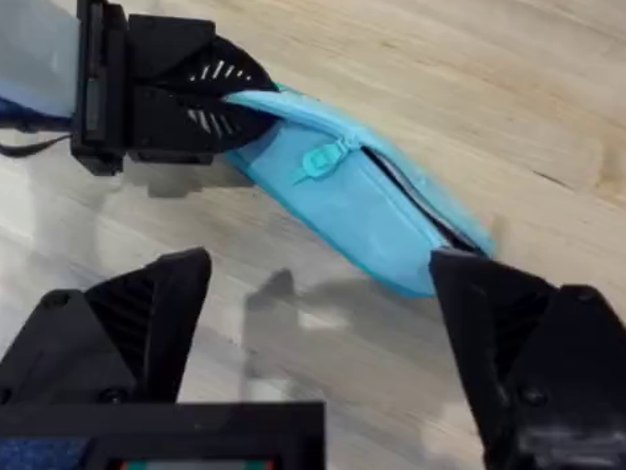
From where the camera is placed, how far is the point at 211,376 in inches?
15.45

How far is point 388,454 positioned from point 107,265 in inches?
10.82

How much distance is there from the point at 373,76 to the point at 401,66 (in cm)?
2.5

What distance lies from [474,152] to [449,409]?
0.679 ft

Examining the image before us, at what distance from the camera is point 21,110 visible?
0.28m

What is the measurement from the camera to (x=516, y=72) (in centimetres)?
40.7

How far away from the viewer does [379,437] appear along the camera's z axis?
0.38m

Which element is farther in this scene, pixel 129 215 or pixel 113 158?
pixel 129 215

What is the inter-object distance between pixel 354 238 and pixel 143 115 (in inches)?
6.29

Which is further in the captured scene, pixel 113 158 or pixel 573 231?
pixel 573 231

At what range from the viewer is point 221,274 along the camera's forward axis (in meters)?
0.40

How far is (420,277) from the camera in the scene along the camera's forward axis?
1.084 feet

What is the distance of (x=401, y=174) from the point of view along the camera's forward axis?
306 mm

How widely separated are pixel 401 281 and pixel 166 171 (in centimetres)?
22.2

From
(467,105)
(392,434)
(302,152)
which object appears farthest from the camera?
(467,105)

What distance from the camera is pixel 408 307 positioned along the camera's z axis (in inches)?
15.28

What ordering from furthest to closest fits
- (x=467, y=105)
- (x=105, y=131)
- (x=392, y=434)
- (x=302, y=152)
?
(x=467, y=105), (x=392, y=434), (x=302, y=152), (x=105, y=131)

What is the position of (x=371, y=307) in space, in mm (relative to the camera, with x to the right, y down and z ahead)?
(47, 59, 390)

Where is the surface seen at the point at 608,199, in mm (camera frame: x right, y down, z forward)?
(238, -29, 387)

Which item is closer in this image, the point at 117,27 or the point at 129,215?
the point at 117,27

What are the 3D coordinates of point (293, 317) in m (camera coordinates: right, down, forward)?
(-0.016, 0.066, 0.394)

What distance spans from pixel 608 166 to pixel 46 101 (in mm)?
404

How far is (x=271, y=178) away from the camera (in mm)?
367
